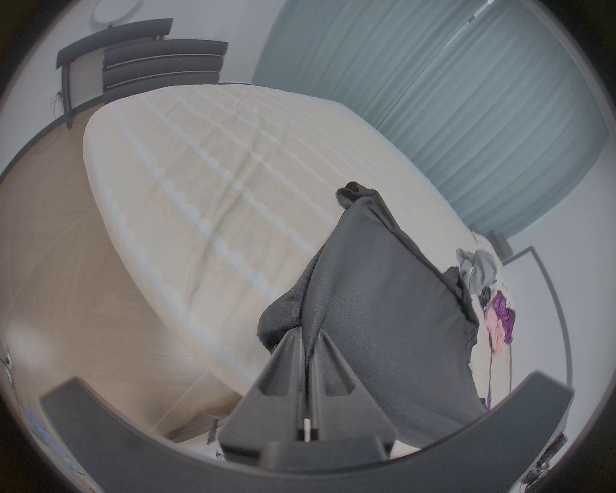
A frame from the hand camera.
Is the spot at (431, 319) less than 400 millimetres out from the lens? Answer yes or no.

yes

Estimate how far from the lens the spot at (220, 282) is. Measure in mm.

151

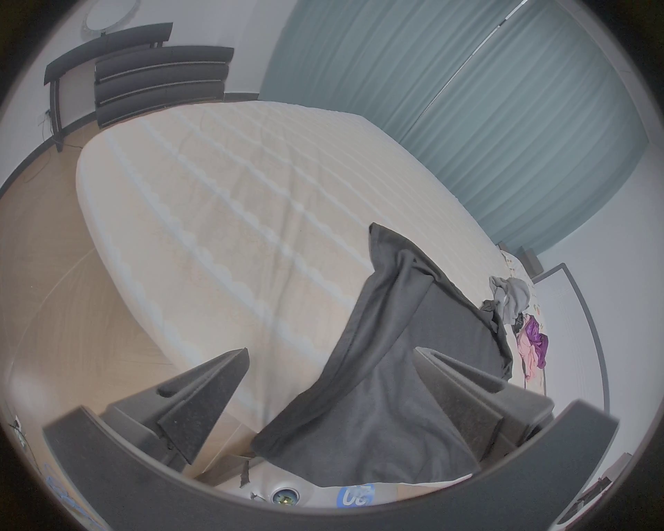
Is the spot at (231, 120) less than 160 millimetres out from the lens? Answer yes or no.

no

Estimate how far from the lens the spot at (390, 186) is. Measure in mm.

483

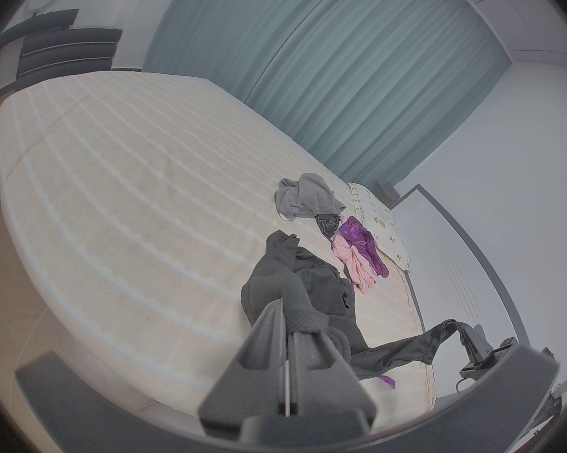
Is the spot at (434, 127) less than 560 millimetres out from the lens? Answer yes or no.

no

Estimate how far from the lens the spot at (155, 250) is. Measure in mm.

245

